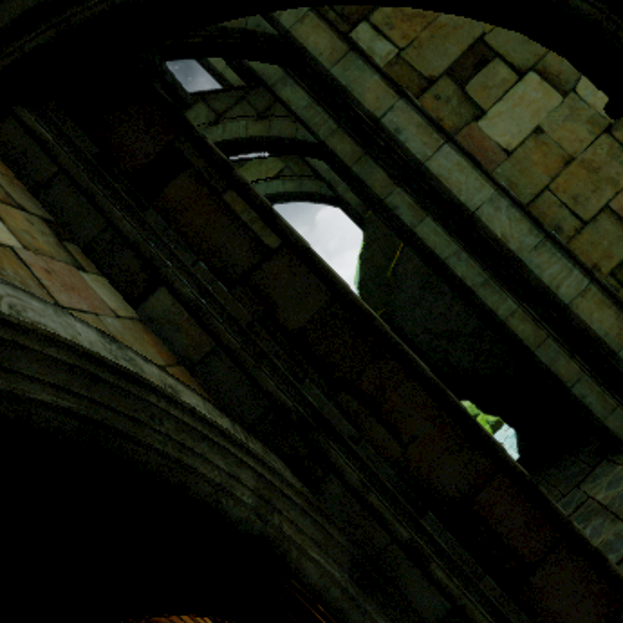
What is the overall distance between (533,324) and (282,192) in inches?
331

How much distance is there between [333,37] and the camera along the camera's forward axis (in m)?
7.71

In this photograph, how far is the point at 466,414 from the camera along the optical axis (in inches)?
133

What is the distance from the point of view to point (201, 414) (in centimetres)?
279

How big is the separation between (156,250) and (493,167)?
529 centimetres

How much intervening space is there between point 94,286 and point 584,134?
656 centimetres

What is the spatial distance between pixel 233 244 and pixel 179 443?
1418 millimetres

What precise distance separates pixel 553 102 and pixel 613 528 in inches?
262

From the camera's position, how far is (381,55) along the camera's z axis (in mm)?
7676

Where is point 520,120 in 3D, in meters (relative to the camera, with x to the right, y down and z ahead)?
(2.79, -2.55, 7.36)

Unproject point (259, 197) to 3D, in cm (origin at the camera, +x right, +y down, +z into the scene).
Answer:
(-32, -73, 362)

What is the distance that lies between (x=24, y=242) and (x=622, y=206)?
691 cm

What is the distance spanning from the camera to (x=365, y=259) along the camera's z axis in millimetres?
15529

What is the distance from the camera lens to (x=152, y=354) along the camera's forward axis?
10.5 feet

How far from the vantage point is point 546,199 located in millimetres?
7255

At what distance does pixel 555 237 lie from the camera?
7146 millimetres

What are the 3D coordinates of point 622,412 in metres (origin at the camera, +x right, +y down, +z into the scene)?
(6.01, 1.92, 10.85)

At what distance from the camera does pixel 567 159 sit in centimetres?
724
